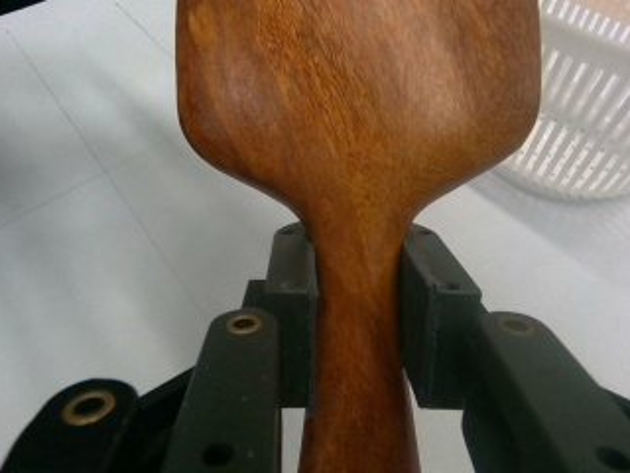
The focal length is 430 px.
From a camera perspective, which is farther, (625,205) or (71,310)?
(625,205)

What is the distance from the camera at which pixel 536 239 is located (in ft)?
0.781

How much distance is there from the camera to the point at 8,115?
315mm

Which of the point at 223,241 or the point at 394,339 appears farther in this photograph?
the point at 223,241

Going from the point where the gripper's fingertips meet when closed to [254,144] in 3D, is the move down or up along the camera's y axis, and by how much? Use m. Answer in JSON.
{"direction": "up", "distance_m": 0.023}

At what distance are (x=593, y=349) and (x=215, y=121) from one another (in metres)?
0.210

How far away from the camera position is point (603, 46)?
0.179 meters

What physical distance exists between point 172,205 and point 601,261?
0.806 feet

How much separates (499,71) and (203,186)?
0.714 feet

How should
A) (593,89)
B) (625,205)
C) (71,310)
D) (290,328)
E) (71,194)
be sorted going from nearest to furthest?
(290,328), (593,89), (71,310), (625,205), (71,194)

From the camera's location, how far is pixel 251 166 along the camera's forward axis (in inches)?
3.15

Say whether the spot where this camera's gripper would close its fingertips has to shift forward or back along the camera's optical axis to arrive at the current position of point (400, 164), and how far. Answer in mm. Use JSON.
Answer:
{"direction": "back", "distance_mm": 33}

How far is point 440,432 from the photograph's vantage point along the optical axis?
18.7cm

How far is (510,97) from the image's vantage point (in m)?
0.081

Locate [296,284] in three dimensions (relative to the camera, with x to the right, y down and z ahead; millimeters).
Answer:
(-3, 8, 72)

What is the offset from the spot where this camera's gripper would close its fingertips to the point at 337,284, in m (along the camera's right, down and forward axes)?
(-0.004, 0.003, -0.031)

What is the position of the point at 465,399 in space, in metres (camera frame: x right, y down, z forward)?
(0.025, 0.028, 0.072)

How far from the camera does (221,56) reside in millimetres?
77

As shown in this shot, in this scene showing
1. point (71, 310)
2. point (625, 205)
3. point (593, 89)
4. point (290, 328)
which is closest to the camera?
point (290, 328)

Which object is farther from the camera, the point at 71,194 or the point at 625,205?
the point at 71,194

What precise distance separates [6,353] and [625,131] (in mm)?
322

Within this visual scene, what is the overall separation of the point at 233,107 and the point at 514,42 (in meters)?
0.054

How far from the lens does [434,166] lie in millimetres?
81

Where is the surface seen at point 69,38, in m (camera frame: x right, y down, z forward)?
(-0.213, -0.172, 0.367)

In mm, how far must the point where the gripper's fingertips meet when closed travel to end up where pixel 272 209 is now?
151

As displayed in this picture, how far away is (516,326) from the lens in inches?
2.78

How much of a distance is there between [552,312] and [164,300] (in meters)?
0.199
